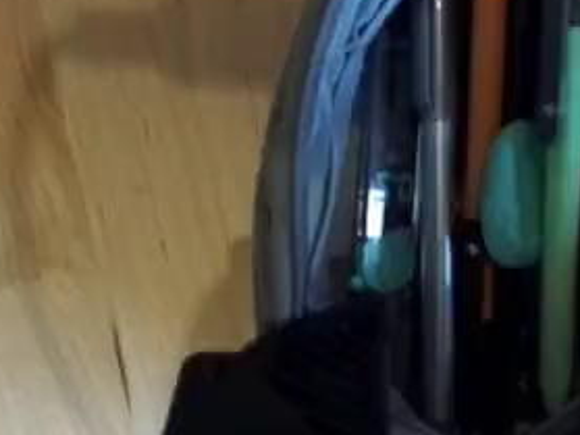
If I'm looking through this camera, how far away is the point at (138, 273), in mm? Number only.
265
Can you tell me which is farther away, the point at (21, 113) or the point at (393, 142)?
point at (21, 113)
Which has more distance from the camera: the point at (240, 171) or the point at (377, 157)?
point at (240, 171)
Estimate the distance between the camera and the point at (84, 38). I need it in mm. Number only.
262
how far away is the point at (377, 157) from the point at (84, 38)
I need it in mm. Number only.
107
Straight-line distance, the point at (393, 142) to the point at (80, 252), in mm? Number only.
116
Tell me the distance from the viewpoint to the point at (80, 252). I need it in mm. Number only.
267
